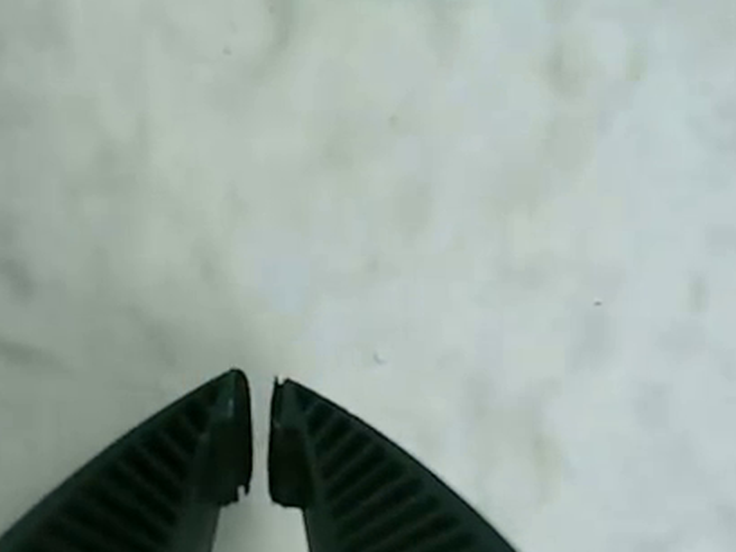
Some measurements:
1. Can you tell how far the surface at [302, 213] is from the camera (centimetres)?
The surface at [302, 213] sits about 17.2 cm away.
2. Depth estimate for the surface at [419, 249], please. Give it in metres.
Approximately 0.174 m.
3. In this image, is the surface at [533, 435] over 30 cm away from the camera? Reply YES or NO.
NO
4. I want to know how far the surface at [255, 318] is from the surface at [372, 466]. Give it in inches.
I'd say 2.4 in.
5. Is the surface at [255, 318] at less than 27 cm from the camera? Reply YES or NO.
YES
